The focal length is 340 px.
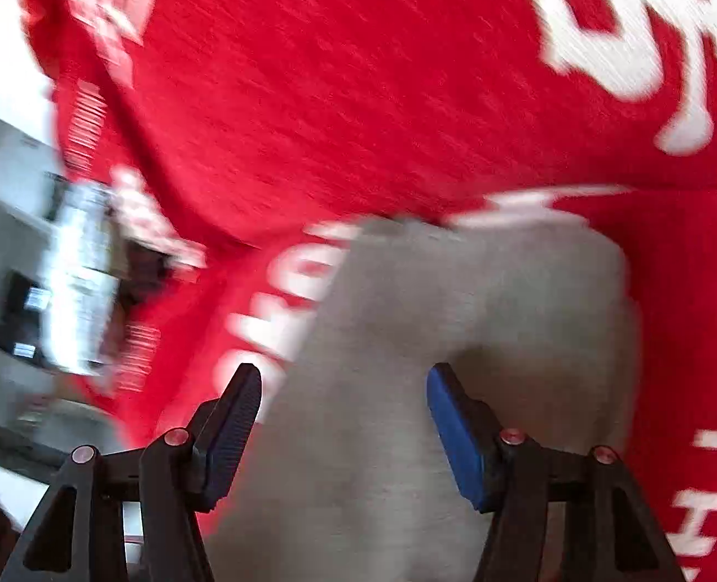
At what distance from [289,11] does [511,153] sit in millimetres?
141

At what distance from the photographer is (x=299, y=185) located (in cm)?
27.0

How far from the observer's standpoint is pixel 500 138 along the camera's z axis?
15.0 cm

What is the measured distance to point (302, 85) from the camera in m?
0.17

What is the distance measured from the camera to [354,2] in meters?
0.12

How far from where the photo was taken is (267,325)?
34.1 centimetres

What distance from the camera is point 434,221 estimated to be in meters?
0.26

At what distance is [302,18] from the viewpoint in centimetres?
13.2

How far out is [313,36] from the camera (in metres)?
0.14

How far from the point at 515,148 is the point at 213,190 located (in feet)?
1.03

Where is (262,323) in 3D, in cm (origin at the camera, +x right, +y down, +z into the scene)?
(-10.1, 3.5, 35.0)

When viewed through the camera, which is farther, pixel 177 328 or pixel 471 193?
pixel 177 328

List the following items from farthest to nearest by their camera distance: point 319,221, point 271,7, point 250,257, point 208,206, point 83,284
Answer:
point 83,284 > point 250,257 > point 208,206 > point 319,221 > point 271,7

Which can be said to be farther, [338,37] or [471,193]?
[471,193]

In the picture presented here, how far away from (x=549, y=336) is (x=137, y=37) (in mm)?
376

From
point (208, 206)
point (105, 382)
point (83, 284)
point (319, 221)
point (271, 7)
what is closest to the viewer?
point (271, 7)

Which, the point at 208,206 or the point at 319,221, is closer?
the point at 319,221

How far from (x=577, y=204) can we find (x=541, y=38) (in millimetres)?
118

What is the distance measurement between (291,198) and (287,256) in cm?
11.3

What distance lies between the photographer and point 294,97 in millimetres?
180

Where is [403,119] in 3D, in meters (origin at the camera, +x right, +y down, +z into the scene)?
(0.025, -0.092, 0.165)

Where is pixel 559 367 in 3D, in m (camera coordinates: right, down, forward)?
(0.091, 0.035, 0.130)

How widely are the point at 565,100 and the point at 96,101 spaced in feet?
1.78
